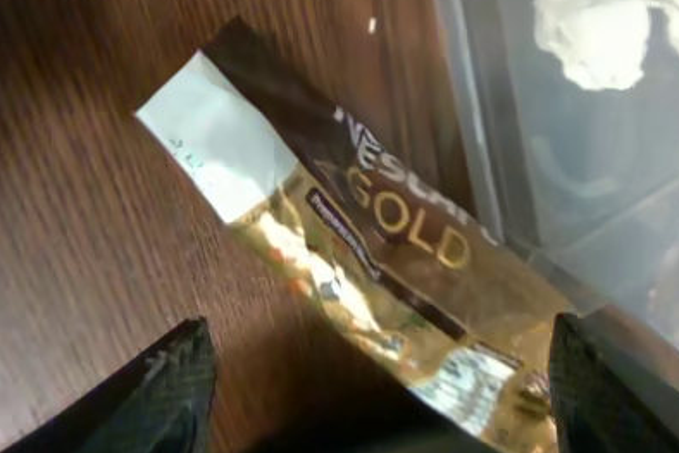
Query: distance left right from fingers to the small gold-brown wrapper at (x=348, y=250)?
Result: left: 6 millimeters
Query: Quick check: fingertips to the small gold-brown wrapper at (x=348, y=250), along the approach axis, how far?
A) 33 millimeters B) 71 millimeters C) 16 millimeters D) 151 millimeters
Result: C
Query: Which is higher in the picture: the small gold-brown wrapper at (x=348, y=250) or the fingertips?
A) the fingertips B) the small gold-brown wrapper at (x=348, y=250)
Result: B
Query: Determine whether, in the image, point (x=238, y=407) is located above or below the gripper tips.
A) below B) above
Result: A
